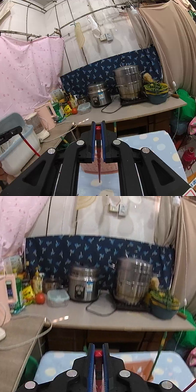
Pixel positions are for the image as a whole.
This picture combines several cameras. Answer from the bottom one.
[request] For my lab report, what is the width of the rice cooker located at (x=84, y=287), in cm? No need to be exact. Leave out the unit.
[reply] 22
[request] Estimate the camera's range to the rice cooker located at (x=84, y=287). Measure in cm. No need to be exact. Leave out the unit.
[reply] 95
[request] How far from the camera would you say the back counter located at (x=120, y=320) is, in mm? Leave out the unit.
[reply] 838
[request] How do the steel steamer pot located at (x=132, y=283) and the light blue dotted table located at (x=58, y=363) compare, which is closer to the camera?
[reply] light blue dotted table
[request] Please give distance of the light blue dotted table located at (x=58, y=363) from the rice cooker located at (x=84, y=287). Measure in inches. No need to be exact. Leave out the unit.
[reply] 23
